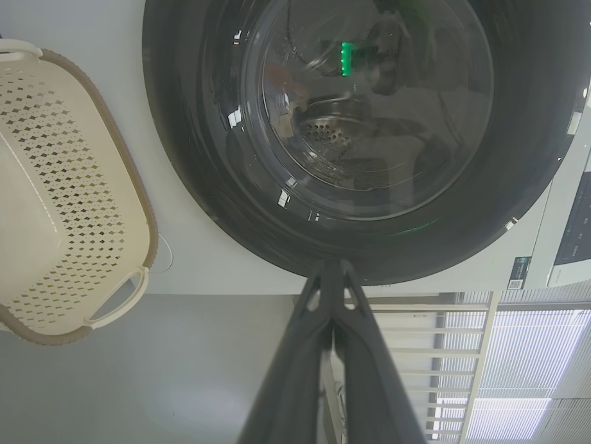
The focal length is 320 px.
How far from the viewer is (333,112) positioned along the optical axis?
0.420 metres

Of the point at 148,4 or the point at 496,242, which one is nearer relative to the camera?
the point at 148,4

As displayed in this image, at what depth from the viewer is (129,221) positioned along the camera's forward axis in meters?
0.504

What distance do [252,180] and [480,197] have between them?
296 mm

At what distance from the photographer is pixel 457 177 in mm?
376

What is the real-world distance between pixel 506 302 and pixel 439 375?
740mm

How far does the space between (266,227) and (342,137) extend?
6.36 inches

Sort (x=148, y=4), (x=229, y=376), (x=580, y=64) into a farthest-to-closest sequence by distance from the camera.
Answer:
(x=229, y=376) → (x=148, y=4) → (x=580, y=64)

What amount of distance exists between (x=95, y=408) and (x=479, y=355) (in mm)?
1863

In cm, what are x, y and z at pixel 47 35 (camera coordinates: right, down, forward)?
(-29.6, -22.3, 41.1)

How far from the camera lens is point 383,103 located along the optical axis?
39.6cm

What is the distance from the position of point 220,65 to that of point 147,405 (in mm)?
648

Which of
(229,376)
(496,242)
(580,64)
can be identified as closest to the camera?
(580,64)

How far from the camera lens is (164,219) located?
520 mm

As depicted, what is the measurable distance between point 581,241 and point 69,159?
0.737 meters

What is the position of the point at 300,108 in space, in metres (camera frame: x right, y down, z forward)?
(0.008, -0.150, 0.424)

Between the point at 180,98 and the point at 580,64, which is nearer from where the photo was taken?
the point at 580,64

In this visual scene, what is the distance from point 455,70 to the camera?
0.347 metres

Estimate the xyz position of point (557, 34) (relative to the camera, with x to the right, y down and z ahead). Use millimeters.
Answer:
(249, -182, 265)

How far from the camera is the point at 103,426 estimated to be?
0.549m

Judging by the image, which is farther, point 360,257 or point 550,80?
point 360,257

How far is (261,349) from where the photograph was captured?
1.235m

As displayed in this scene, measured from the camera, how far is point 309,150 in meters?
0.445
